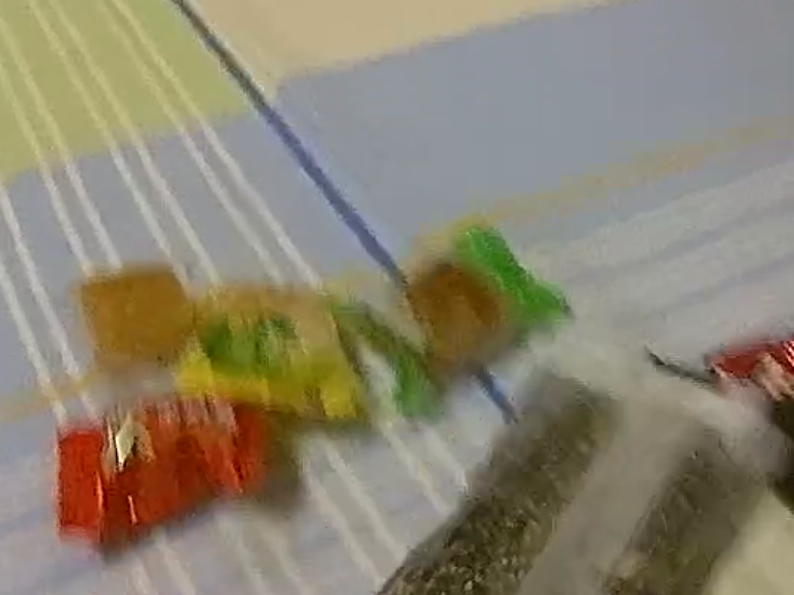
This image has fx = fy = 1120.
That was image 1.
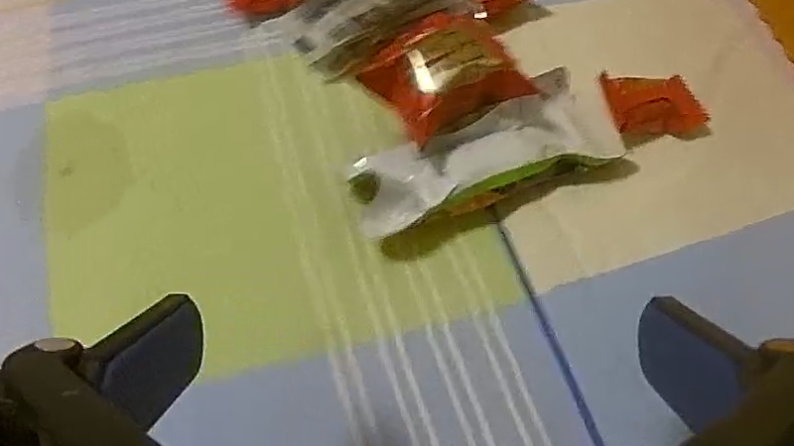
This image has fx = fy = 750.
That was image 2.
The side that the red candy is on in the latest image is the right.
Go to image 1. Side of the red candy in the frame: left.
